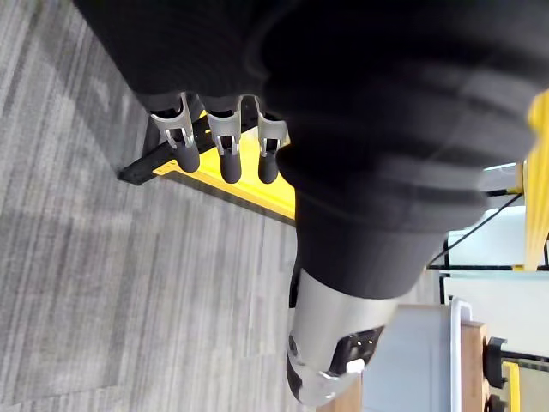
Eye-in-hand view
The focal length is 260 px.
<question>What's the spatial distance between the point at <246, 366> and the point at <45, 362>? Answer in centimetres.</question>
<answer>about 49 centimeters</answer>
<question>How far away does the point at <384, 302> sit from the point where this was shot? Answer in centimetres.</question>
<answer>about 6 centimeters</answer>
<question>Give me the depth of the point at <232, 303>. Answer in centimetres.</question>
<answer>about 76 centimeters</answer>
